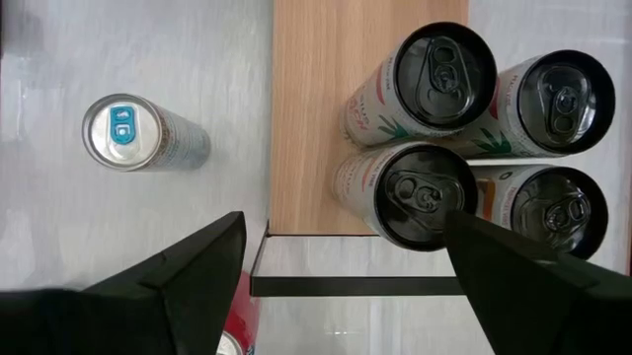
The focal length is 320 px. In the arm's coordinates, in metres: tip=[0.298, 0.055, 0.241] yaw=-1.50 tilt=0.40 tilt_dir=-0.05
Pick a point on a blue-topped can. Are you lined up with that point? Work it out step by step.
Blue-topped can: pixel (139, 138)
Where the gripper would land: (316, 203)
Error right in the picture ≈ -0.122 m
Error up in the picture ≈ 0.048 m
Picture right, in the arm's axes = (cos(yaw), sin(yaw)) = (cos(-1.50), sin(-1.50)) = (0.071, -0.997)
Picture up, in the arm's axes = (-sin(yaw), cos(yaw)) = (0.997, 0.071)
Move = error right × picture right + error up × picture up = -0.122 × (0.071, -0.997) + 0.048 × (0.997, 0.071) = (0.039, 0.125) m
Target = tip + move = (0.298, 0.055) + (0.039, 0.125) = (0.337, 0.180) m
Length of the move = √(0.039² + 0.125²) = 0.131 m
Lined up (within 0.02 m)? 0.131 ≥ 0.02, so no
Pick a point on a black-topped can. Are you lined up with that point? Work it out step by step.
Black-topped can: pixel (425, 95)
Where the gripper would land: (316, 203)
Error right in the picture ≈ 0.046 m
Error up in the picture ≈ 0.061 m
Picture right, in the arm's axes = (cos(yaw), sin(yaw)) = (cos(-1.50), sin(-1.50)) = (0.071, -0.997)
Picture up, in the arm's axes = (-sin(yaw), cos(yaw)) = (0.997, 0.071)
Move = error right × picture right + error up × picture up = 0.046 × (0.071, -0.997) + 0.061 × (0.997, 0.071) = (0.064, -0.042) m
Target = tip + move = (0.298, 0.055) + (0.064, -0.042) = (0.362, 0.013) m
Length of the move = √(0.064² + (-0.042)²) = 0.077 m
Lined up (within 0.02 m)? 0.077 ≥ 0.02, so no
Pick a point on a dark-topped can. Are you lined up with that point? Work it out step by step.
Dark-topped can: pixel (547, 117)
Where the gripper would land: (316, 203)
Error right in the picture ≈ 0.114 m
Error up in the picture ≈ 0.051 m
Picture right, in the arm's axes = (cos(yaw), sin(yaw)) = (cos(-1.50), sin(-1.50)) = (0.071, -0.997)
Picture up, in the arm's axes = (-sin(yaw), cos(yaw)) = (0.997, 0.071)
Move = error right × picture right + error up × picture up = 0.114 × (0.071, -0.997) + 0.051 × (0.997, 0.071) = (0.059, -0.110) m
Target = tip + move = (0.298, 0.055) + (0.059, -0.110) = (0.357, -0.055) m
Length of the move = √(0.059² + (-0.110)²) = 0.125 m
Lined up (within 0.02 m)? 0.125 ≥ 0.02, so no
